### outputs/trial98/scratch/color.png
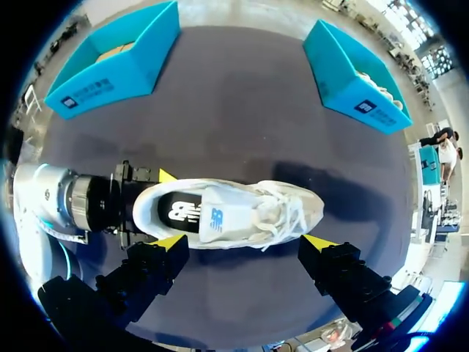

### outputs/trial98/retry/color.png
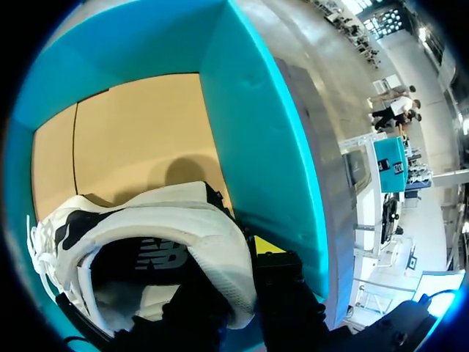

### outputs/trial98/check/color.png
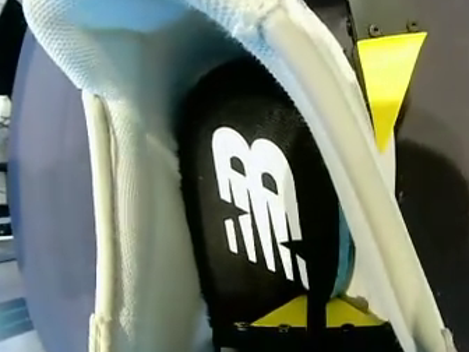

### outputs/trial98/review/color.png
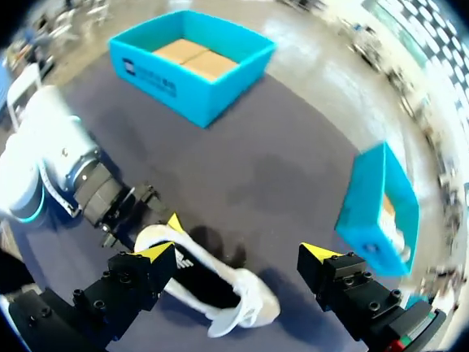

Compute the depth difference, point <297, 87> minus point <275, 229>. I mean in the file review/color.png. Point <297, 87> sits 1448 mm further back.
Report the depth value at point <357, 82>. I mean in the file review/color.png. Around 2583 mm.
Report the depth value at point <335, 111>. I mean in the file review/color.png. Somewhere near 1876 mm.
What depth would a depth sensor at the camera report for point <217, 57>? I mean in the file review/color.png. 471 mm or so.
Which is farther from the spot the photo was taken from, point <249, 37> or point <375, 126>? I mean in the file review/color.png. Farther: point <375, 126>
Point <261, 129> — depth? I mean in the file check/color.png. Maybe 104 mm.
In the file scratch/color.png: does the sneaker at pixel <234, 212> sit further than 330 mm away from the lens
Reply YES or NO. NO
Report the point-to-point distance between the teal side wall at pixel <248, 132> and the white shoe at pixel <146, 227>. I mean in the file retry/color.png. I'd say 98 mm.
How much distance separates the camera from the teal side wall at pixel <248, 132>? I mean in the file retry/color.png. I'd say 117 mm.
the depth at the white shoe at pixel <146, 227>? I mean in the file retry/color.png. 72 mm from the camera.
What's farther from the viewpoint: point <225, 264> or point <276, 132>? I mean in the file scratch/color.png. Point <276, 132>, by depth.
